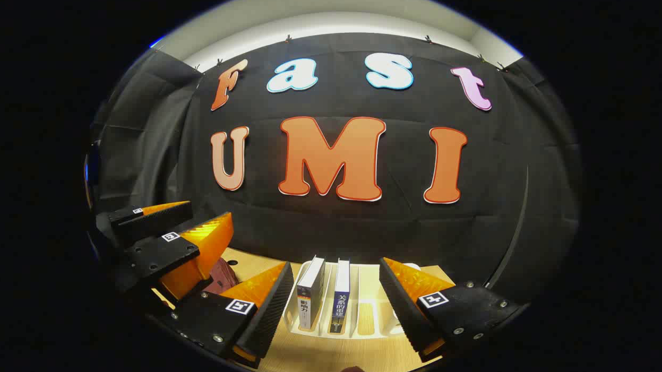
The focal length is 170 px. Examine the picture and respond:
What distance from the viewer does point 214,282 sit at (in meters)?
0.36

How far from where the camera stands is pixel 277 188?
1.996 ft

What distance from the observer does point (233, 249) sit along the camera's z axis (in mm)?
744

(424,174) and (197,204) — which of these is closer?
(424,174)

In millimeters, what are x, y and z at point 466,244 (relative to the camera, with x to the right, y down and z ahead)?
(627, 300, 556)

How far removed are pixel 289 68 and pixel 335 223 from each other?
74.9 cm

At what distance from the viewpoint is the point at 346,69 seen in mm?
504

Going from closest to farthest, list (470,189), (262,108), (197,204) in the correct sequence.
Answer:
(470,189) → (262,108) → (197,204)

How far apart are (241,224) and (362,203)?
1.810 feet

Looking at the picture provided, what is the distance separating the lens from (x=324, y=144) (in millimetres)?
542

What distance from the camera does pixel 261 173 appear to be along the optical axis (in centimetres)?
60.9

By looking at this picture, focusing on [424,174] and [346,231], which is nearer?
[424,174]

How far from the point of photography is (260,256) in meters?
0.73

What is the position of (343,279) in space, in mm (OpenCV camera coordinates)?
(29, 233, 322)

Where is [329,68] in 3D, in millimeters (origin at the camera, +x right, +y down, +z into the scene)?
(-2, -515, 515)

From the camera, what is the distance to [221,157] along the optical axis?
2.133 ft

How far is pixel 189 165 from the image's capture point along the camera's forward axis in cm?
70.2

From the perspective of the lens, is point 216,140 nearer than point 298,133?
No

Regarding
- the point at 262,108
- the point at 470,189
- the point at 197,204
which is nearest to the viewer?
the point at 470,189

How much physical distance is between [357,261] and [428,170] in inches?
19.54

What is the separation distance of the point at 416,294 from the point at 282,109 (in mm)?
670

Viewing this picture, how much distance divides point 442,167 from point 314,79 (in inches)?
23.18

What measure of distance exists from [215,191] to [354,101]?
2.546 feet
